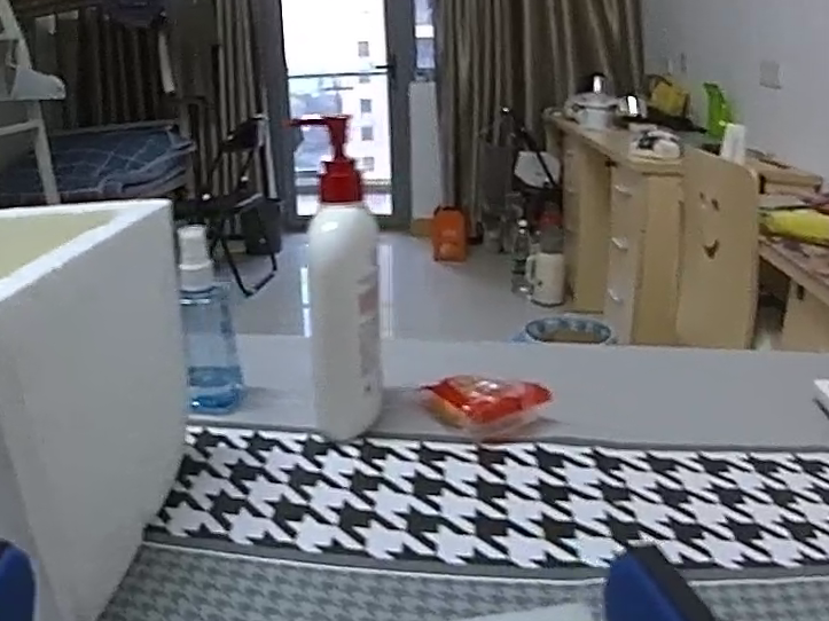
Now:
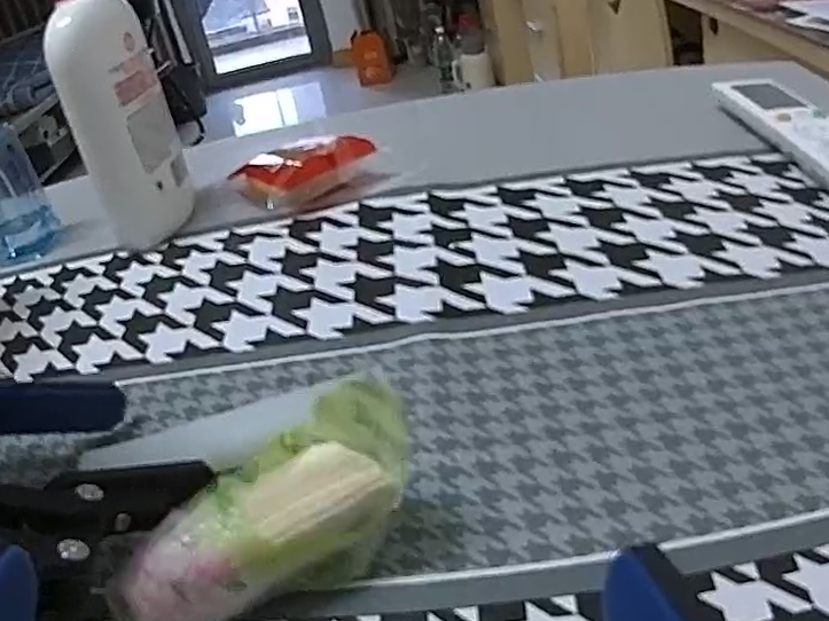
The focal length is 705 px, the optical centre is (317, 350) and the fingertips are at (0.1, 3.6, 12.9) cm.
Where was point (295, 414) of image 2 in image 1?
out of view
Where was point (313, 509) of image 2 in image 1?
out of view
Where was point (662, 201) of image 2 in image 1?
[771, 487]
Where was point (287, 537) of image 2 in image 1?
out of view
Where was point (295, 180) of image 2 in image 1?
[487, 415]
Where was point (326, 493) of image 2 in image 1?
out of view
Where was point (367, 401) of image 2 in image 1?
out of view
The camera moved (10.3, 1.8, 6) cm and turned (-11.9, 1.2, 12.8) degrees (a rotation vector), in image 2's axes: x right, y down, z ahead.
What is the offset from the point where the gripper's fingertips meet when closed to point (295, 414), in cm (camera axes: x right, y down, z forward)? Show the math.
Match in image 1: out of view, so can't triangulate
Depth ≈ 22.3 cm
Right of the camera = (x - centre x) × depth / focal length = (295 - 317) × 22.3 / 705 = -0.7 cm
Down from the camera = (y - centre y) × depth / focal length = (414 - 350) × 22.3 / 705 = 2.0 cm
From the fingertips = (right, down, depth) - fingertips = (-0.7, 2.0, 22.3) - (0.1, 3.6, 12.9) = (-0.8, -1.6, 9.4) cm
Is that point where the fingertips would close? no
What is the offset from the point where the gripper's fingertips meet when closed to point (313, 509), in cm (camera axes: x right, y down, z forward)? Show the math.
Match in image 1: out of view, so can't triangulate
Depth ≈ 16.1 cm
Right of the camera = (x - centre x) × depth / focal length = (313 - 317) × 16.1 / 705 = -0.1 cm
Down from the camera = (y - centre y) × depth / focal length = (509 - 350) × 16.1 / 705 = 3.6 cm
From the fingertips = (right, down, depth) - fingertips = (-0.1, 3.6, 16.1) - (0.1, 3.6, 12.9) = (-0.2, 0.0, 3.2) cm
Is that point where the fingertips would close? no
